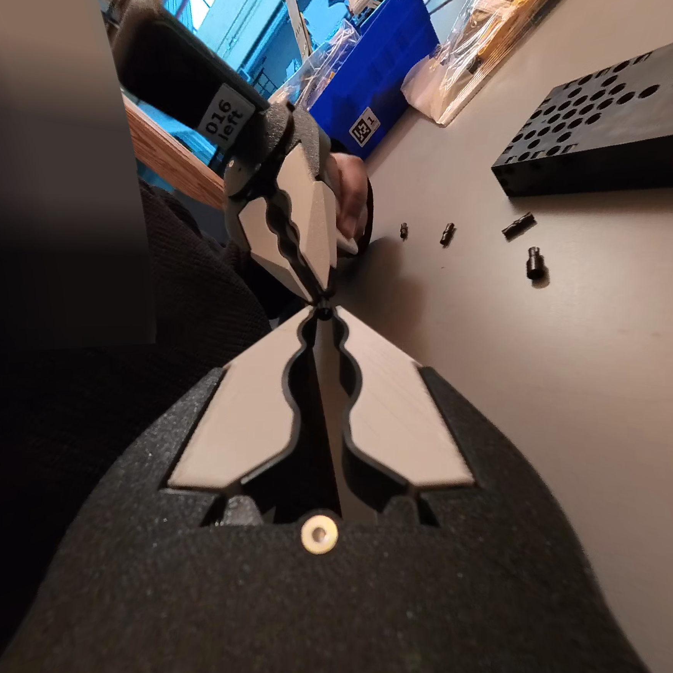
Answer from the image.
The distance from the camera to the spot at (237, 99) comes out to 0.21 m.
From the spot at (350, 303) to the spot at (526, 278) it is 0.14 m.
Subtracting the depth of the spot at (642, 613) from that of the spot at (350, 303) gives 0.19 m.
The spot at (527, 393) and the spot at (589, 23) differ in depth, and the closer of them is the spot at (527, 393).
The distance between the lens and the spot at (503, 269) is 0.17 m.
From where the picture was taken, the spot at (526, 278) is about 0.16 m away.
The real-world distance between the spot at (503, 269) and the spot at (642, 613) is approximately 0.14 m.
